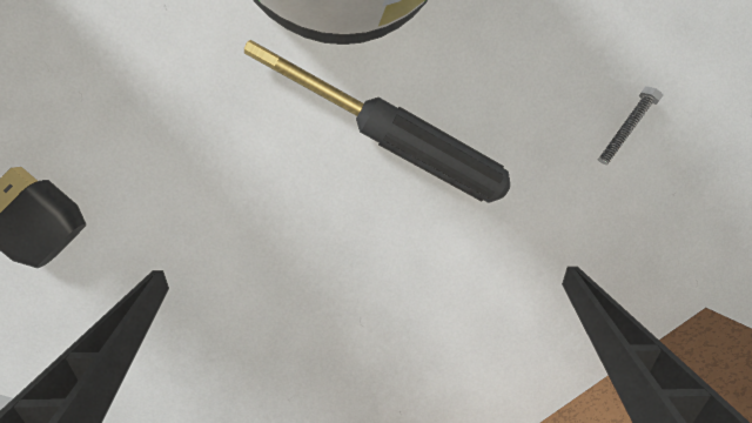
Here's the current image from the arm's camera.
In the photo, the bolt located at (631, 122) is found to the right of the gripper.
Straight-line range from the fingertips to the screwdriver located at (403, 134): 4.4 cm.
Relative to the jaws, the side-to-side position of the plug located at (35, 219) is 9.7 cm to the left.
